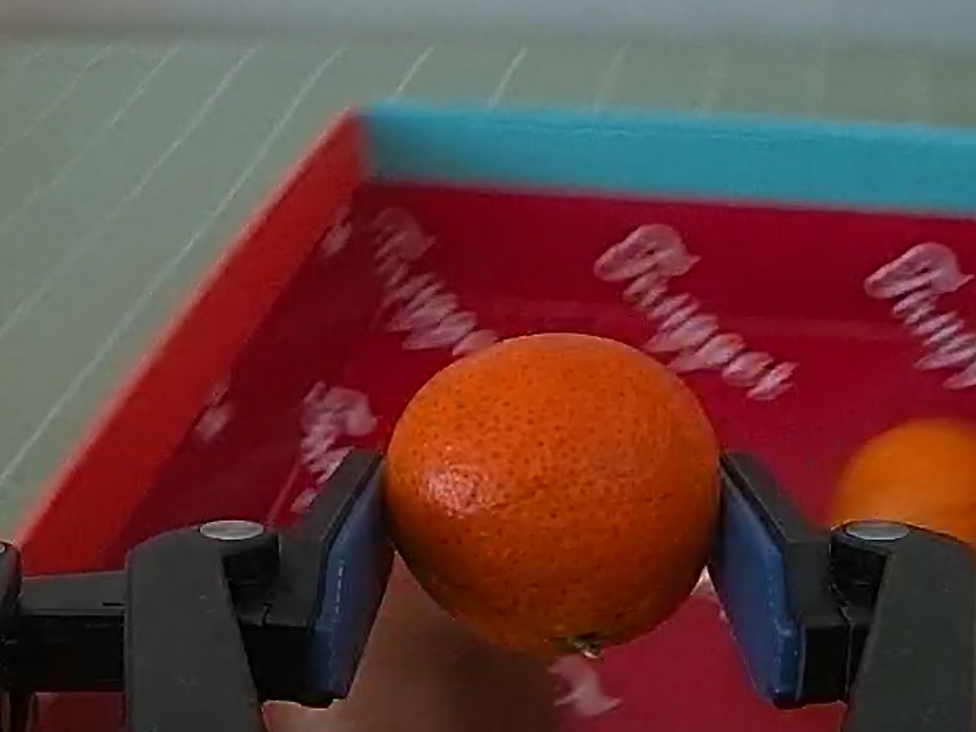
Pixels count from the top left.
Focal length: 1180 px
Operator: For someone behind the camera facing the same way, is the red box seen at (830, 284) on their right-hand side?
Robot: yes
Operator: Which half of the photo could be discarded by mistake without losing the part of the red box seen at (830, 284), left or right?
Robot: left
